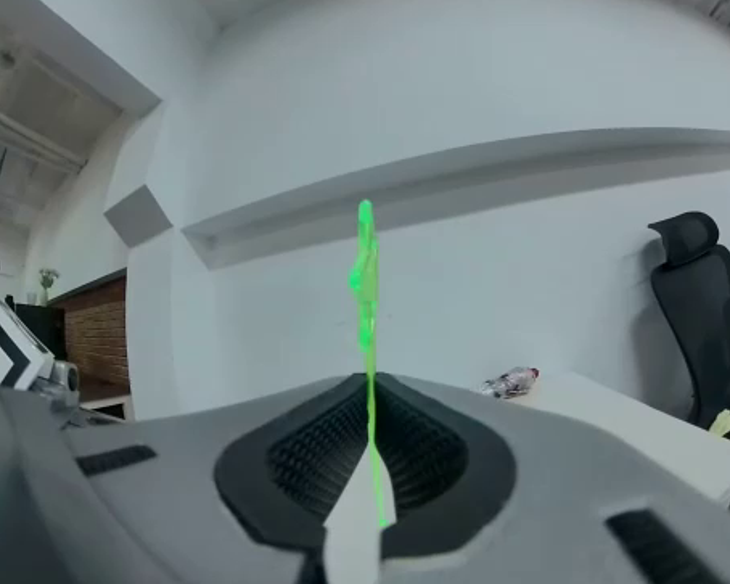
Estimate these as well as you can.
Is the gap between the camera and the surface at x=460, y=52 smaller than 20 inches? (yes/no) No.
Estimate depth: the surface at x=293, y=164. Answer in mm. 741 millimeters.
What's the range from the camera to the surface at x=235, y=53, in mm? 936 millimeters.
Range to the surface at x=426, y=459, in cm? 7.7 centimeters.
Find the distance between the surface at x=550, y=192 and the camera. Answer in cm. 68.8 centimeters.
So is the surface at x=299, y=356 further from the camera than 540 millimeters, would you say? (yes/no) Yes.
